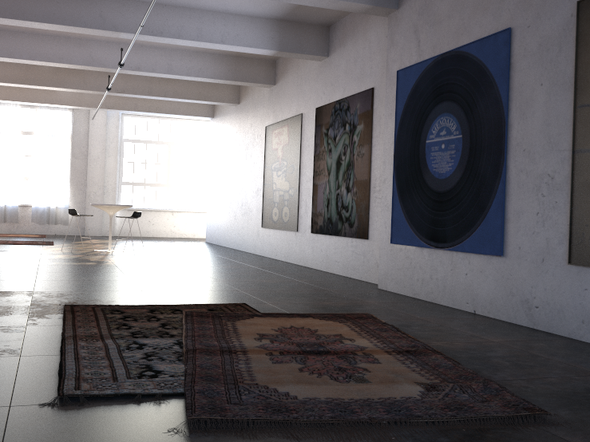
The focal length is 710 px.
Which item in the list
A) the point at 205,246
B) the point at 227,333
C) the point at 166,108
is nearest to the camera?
the point at 227,333

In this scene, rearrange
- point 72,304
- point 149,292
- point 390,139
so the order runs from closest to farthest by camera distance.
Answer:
point 72,304 → point 149,292 → point 390,139

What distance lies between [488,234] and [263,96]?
9.13 m

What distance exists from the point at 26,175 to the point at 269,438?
64.5 feet

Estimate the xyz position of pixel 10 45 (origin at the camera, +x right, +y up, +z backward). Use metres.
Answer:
(-5.05, 3.12, -12.59)

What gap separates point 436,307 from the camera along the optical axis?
721cm

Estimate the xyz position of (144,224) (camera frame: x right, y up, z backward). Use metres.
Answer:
(-4.66, -0.11, -21.96)

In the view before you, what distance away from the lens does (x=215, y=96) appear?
16732 mm

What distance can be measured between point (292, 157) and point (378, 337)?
8.09 m

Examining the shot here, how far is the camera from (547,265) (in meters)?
5.89

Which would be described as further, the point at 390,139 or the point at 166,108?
the point at 166,108

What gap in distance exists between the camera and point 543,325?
5919mm

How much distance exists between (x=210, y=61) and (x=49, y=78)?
4124 millimetres

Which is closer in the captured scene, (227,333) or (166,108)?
(227,333)

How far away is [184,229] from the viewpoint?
22.4 metres

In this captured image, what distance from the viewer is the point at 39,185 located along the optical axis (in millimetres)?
20697

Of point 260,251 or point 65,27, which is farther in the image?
point 260,251

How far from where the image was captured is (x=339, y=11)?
10.6 metres

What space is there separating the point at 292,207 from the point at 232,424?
993cm

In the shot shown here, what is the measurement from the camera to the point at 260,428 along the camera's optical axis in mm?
2994

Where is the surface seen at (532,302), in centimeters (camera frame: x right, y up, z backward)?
(204, -70, -605)

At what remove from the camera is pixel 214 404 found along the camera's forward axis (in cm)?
322

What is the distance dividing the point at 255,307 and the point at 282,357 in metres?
2.49
